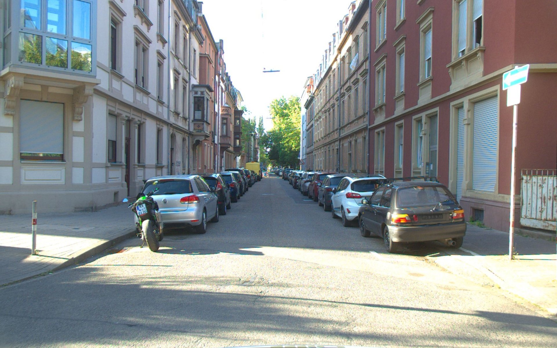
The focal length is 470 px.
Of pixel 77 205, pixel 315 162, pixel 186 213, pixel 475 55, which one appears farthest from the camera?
pixel 315 162

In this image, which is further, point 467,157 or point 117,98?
point 117,98

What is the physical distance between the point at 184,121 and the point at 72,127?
56.3ft

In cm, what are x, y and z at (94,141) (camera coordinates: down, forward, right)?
(-97, 1585, -638)

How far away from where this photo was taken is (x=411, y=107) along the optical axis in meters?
20.4

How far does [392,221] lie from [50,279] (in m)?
6.21

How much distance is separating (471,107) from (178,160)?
2042cm

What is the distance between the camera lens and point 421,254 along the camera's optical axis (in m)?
9.55

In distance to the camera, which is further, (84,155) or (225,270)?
(84,155)

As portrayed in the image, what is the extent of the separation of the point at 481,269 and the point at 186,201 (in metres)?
6.79

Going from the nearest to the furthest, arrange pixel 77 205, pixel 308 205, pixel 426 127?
pixel 77 205, pixel 426 127, pixel 308 205

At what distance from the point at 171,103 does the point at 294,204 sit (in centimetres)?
1089

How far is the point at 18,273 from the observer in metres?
7.12

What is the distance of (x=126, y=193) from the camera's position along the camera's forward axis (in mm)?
19049

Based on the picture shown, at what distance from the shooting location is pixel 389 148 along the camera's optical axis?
2400 cm

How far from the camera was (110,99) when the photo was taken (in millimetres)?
17101

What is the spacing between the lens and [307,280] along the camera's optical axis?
6.83 metres

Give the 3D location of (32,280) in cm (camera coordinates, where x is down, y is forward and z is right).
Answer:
(153, 688, -367)

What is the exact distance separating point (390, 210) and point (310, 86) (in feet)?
209

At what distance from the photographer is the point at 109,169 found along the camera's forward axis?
1732 cm

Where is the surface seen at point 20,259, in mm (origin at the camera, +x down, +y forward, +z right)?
(1438, 7951, -4463)

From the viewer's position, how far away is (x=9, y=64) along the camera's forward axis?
13.8 meters

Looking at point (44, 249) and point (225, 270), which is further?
point (44, 249)
